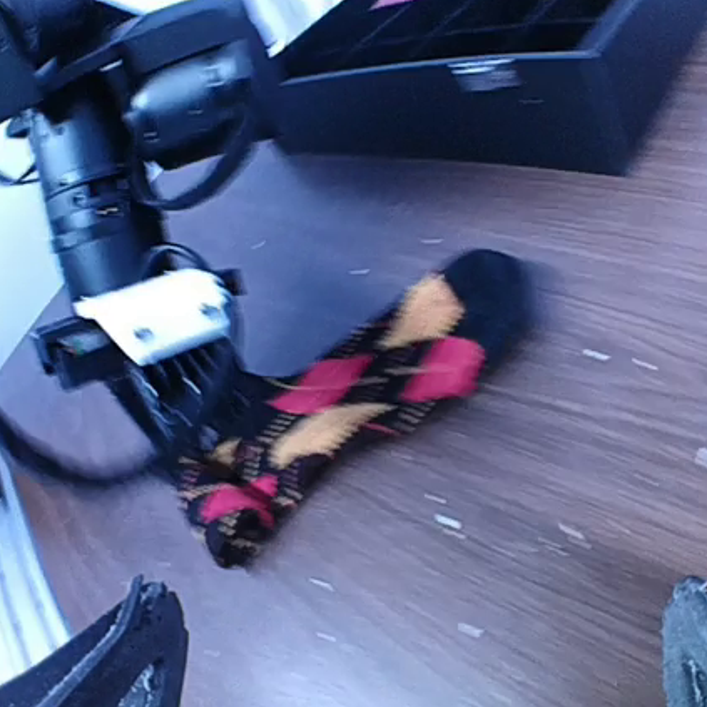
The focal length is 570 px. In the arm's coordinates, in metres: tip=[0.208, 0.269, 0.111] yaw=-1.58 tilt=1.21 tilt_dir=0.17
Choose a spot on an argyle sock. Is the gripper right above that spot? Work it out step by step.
Argyle sock: at (417, 360)
Spot straight below the gripper: (557, 671)
Offset right in the image ~ -0.041 m
Offset up in the image ~ 0.139 m
Image right, in the arm's axes = (cos(yaw), sin(yaw)) = (cos(-1.58), sin(-1.58)) = (-0.009, -1.000)
Image up, in the arm's axes = (-sin(yaw), cos(yaw)) = (1.000, -0.009)
Move = offset right * image right + offset up * image up = -0.041 * (-0.009, -1.000) + 0.139 * (1.000, -0.009) = (0.139, 0.040) m
New position = tip + move = (0.208, 0.269) + (0.139, 0.040) = (0.347, 0.309) m
Distance to move = sqrt(0.139**2 + 0.040**2) = 0.145 m
Lined up (within 0.02 m)? 0.145 >= 0.02, so no
